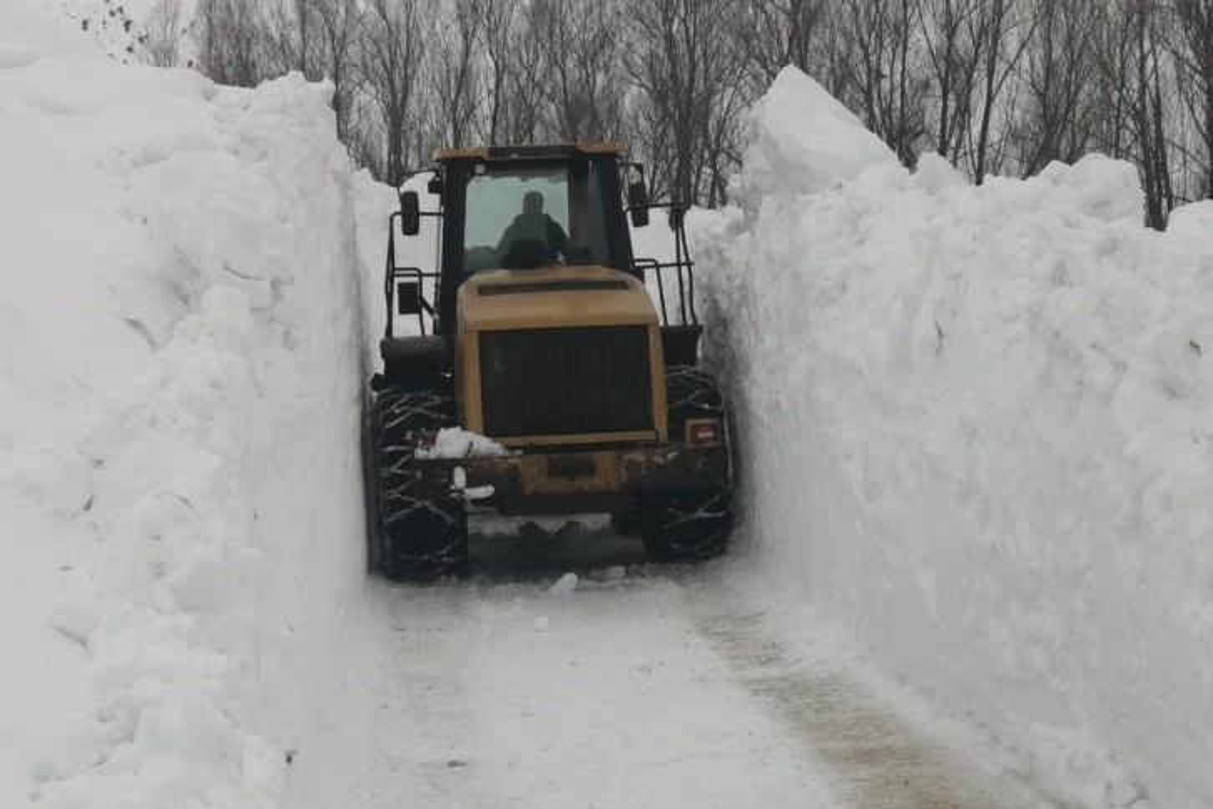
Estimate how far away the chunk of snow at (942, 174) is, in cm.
939.1
